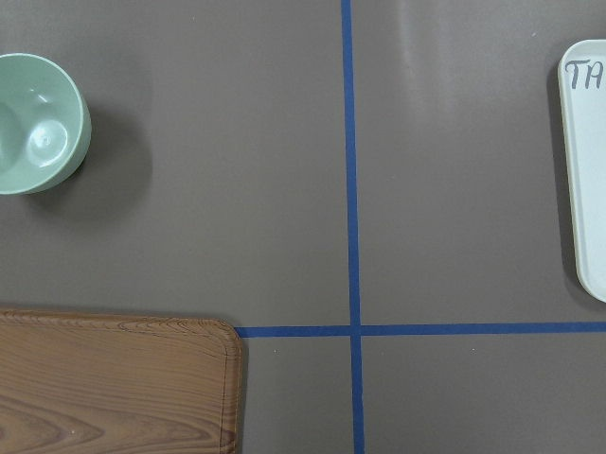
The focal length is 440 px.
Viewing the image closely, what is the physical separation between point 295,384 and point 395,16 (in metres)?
0.394

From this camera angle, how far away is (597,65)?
45.7cm

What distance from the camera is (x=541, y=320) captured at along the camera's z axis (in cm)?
42.7

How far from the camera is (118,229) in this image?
1.461ft

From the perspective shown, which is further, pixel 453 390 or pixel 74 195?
pixel 74 195

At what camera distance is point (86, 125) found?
416 millimetres

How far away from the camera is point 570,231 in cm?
43.6

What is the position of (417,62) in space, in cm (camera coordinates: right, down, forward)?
(11.9, -17.5, 46.3)

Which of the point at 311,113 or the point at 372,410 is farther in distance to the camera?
the point at 311,113

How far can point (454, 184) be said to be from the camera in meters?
0.445

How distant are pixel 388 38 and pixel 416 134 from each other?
109mm

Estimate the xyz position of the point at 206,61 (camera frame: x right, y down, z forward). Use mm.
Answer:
(-102, -178, 467)

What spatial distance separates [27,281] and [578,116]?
1.910 ft

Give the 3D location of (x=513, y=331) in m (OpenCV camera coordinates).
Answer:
(0.204, 0.099, 0.426)

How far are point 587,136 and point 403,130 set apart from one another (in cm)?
18.6

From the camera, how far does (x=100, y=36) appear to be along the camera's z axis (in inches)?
18.61

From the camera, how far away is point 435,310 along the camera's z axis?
0.430 meters

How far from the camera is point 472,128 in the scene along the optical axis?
1.484 ft

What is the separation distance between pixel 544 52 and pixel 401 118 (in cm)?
16.9

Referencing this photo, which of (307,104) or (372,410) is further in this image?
(307,104)

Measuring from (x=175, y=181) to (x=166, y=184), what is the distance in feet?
0.034
